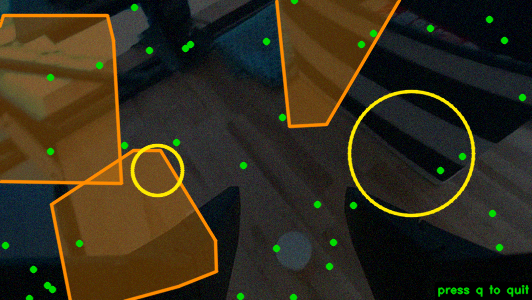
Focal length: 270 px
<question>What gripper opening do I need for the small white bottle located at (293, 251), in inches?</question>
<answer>1.8in</answer>
